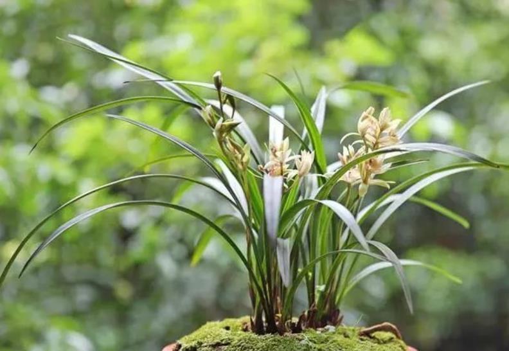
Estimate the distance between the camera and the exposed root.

Its depth is about 40.8 in.

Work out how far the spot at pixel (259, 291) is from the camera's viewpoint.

Looks like 37.0 in.

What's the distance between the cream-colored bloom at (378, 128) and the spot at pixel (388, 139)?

approx 0.5 in

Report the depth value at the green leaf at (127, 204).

It's 36.1 in away.

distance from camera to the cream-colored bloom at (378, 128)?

About 36.9 in.

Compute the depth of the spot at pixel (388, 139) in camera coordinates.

Depth: 36.9 in.

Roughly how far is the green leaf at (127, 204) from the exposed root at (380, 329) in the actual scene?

They're about 11.9 in apart.

